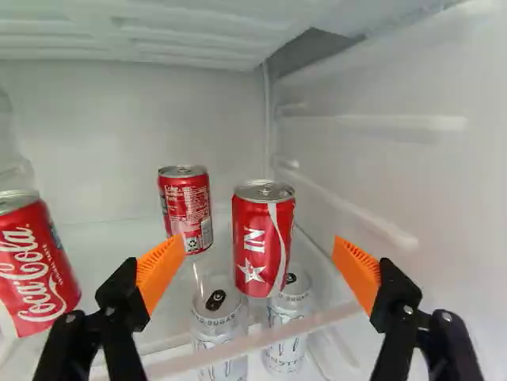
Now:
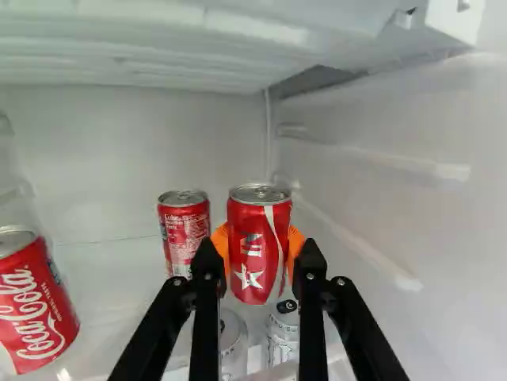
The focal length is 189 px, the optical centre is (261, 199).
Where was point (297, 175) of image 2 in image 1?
[296, 154]
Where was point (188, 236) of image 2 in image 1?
[188, 209]
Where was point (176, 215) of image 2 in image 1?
[176, 186]
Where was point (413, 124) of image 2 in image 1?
[410, 83]
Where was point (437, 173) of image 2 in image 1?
[434, 129]
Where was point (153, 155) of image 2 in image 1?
[151, 134]
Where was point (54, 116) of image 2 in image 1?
[52, 94]
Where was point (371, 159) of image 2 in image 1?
[369, 125]
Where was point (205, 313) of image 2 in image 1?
on the gripper
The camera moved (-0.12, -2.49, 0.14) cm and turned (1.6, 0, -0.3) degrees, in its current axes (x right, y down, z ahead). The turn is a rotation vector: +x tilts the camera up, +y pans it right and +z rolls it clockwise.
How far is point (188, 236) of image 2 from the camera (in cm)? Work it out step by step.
Match in image 1: (188, 209)
Lens distortion: small
Corrected for the turn = (188, 209) rotated by (-1.6, 0, 0.3) degrees = (188, 214)
Shift in y = 214 − 236 = -22 px
Pixels from centre = 214 − 199 = 15 px
Depth = (focal length × move down − pixels from centre × move ahead) ÷ shift = (189 × (-2.49) − 15 × 0.14) ÷ (-22) = (-470.61 − 2.1) ÷ (-22) = -472.71 ÷ (-22) = 21.5 cm
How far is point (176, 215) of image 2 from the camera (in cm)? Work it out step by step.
Match in image 1: (176, 186)
Lens distortion: small
Corrected for the turn = (176, 186) rotated by (-1.6, 0, 0.3) degrees = (176, 191)
Shift in y = 191 − 215 = -24 px
Pixels from centre = 191 − 199 = -8 px
Depth = (focal length × move down − pixels from centre × move ahead) ÷ shift = (189 × (-2.49) − (-8) × 0.14) ÷ (-24) = (-470.61 − (-1.12)) ÷ (-24) = -469.49 ÷ (-24) = 19.6 cm
